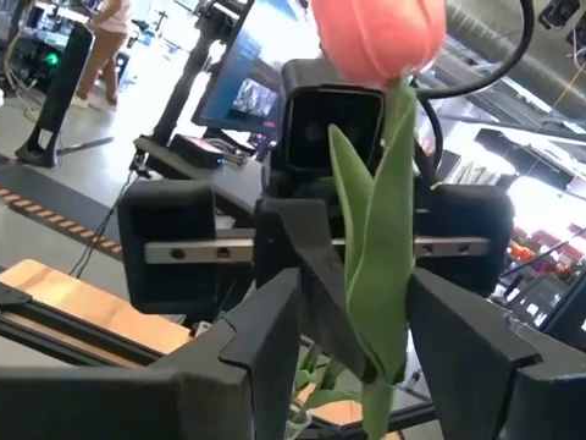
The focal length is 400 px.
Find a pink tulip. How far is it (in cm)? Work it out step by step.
Location: (379, 38)
Edge pixels: (321, 44), (442, 44)
Size in pixels = 442 − 321 = 121 px
Actual size ≈ 2.9 cm
Distance from the camera = focal length × actual size ÷ size in pixels = 400 × 2.9 ÷ 121 = 9.6 cm
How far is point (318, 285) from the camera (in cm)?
14.2
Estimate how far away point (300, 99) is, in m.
0.176
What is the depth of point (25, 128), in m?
2.984
